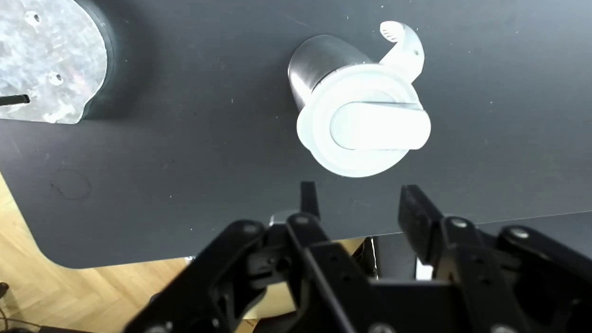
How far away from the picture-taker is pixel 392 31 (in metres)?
0.265

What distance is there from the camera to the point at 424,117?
0.823 feet

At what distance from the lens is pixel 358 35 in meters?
0.459

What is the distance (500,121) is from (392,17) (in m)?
0.230

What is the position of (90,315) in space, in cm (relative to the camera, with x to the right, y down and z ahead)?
(-95.4, 69.3, 161.9)

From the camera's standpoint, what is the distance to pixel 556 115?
51.9cm

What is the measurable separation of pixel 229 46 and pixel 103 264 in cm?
42.3

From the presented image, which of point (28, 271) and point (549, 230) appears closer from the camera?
point (549, 230)

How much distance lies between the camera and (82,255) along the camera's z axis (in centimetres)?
57.8

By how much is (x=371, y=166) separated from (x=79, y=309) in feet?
5.984

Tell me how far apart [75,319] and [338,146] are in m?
1.877

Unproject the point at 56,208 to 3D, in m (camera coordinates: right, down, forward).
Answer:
(-0.371, 0.065, 0.540)

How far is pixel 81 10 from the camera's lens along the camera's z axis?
41.1cm

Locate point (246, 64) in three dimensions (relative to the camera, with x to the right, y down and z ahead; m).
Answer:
(-0.067, -0.139, 0.470)

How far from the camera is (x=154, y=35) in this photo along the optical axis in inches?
17.74

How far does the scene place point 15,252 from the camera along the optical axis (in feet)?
4.765

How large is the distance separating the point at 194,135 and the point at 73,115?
15.5 centimetres

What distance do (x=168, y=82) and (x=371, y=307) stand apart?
46.7 cm

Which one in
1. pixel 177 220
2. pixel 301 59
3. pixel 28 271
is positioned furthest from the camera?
pixel 28 271

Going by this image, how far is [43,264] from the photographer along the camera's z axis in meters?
1.486

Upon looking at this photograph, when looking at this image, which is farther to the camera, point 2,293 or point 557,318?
point 2,293

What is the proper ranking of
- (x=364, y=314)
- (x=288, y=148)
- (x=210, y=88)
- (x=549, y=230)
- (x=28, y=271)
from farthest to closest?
(x=28, y=271) > (x=549, y=230) > (x=288, y=148) > (x=210, y=88) > (x=364, y=314)
